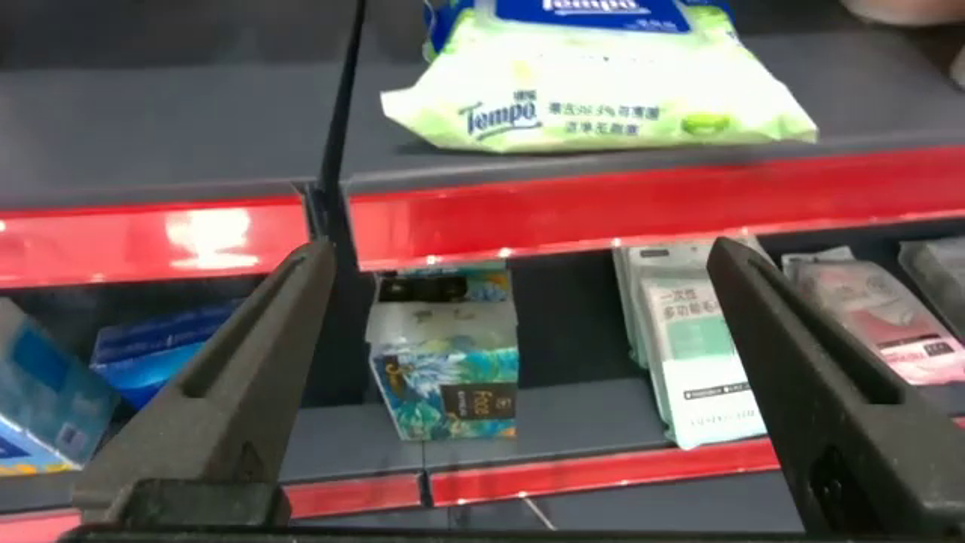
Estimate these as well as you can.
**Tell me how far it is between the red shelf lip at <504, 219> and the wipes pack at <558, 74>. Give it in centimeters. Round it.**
7 cm

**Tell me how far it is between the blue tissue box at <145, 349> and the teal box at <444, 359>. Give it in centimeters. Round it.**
31 cm

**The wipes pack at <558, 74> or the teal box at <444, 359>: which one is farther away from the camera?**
the teal box

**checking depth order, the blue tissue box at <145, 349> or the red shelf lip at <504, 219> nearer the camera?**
the red shelf lip

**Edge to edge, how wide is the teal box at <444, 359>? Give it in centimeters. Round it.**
13 cm

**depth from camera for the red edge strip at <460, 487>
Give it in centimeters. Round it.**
58 cm

